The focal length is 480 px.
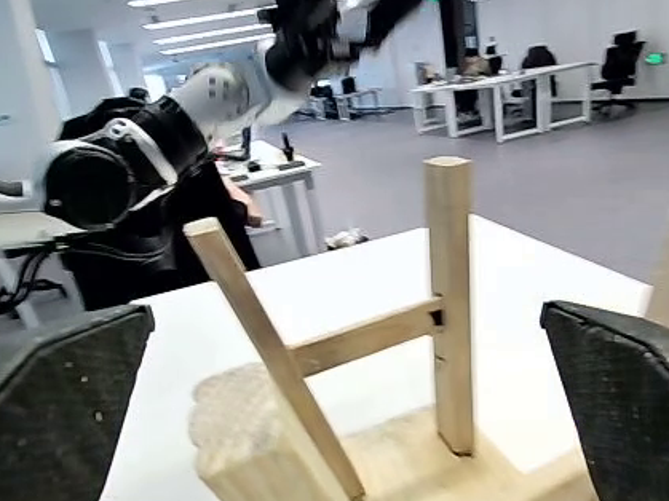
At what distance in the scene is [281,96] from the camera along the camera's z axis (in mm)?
450

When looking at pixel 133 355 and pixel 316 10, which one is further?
pixel 316 10

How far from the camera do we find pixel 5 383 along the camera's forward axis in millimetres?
60

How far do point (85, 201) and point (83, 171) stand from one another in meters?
0.022

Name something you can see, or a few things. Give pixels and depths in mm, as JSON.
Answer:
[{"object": "stool", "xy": [444, 364], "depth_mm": 358}]

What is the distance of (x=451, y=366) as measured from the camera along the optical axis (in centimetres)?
35.4

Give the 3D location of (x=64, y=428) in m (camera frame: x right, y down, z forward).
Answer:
(-0.040, 0.026, 0.069)

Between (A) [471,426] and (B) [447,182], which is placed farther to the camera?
(A) [471,426]

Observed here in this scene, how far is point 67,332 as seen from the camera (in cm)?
7.3

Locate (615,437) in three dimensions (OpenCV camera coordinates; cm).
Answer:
(4.3, 2.9, 7.3)

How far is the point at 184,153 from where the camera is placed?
42.0 cm

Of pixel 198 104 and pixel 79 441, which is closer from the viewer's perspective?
pixel 79 441

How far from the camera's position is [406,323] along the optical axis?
1.084 feet

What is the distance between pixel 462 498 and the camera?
343 millimetres

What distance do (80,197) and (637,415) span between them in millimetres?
382

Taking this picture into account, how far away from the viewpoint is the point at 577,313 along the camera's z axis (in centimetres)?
8.6

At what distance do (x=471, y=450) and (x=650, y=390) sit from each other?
1.169 ft

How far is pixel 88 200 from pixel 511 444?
1.254 feet
